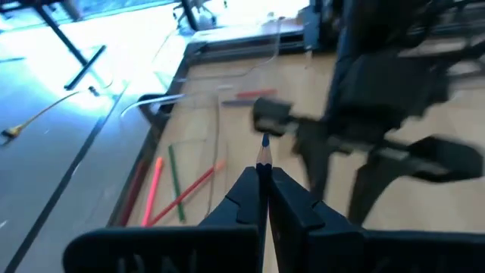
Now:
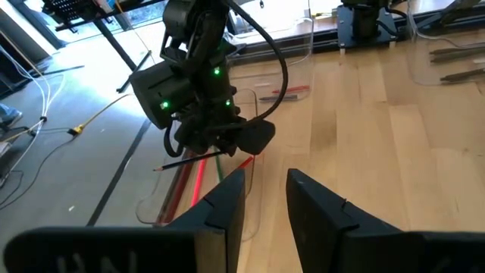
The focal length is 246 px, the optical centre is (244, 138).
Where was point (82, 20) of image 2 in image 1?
[18, 4]
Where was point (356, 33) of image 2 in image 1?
[323, 36]
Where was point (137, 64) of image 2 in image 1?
[89, 60]
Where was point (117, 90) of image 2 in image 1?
[65, 87]
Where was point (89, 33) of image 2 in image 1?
[30, 21]
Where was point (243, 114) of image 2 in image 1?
[204, 118]
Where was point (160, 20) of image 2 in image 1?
[115, 13]
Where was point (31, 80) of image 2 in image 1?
out of view
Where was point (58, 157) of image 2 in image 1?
out of view
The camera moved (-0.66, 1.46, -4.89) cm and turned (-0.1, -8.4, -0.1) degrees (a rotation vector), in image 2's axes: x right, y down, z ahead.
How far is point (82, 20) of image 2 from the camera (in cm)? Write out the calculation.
Match in image 1: (18, 4)
Lens distortion: small
Corrected for the turn = (18, 4) rotated by (0.1, 8.4, 0.1) degrees = (77, 18)
Parallax in x = 77 - 82 = -5 px, too small to triangulate
Depth by eye ~ 204.0 cm
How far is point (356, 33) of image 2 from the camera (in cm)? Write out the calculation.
Match in image 1: (323, 36)
Lens distortion: small
Corrected for the turn = (323, 36) rotated by (0.1, 8.4, 0.1) degrees = (365, 29)
Parallax in x = 365 - 356 = 9 px, too small to triangulate
Depth by eye ~ 58.6 cm
